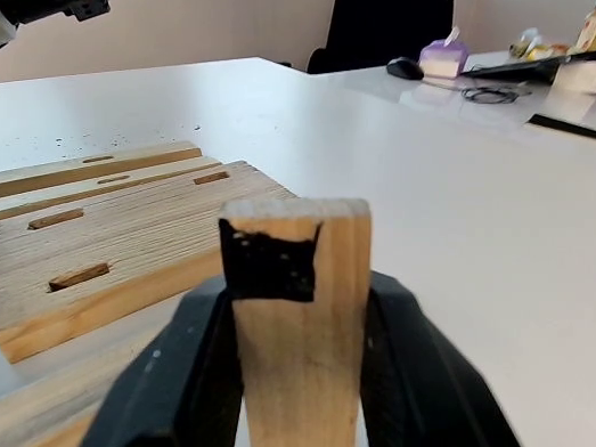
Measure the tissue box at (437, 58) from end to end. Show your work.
Real size ≈ 10.5 cm
Endpoints: (419, 57), (465, 60)
Size in pixels = √((465 − 419)² + (60 − 57)²) = 46 px
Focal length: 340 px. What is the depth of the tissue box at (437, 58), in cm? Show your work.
Distance from the camera = focal length × real size / size in pixels = 340 × 10.5 / 46 = 77.6 cm
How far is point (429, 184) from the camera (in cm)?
40.0
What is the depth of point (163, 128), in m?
0.523
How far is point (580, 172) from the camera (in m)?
0.434
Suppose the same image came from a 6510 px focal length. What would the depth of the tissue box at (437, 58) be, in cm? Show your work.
Distance from the camera = focal length × real size / size in pixels = 6510 × 10.5 / 46 = 1486.0 cm
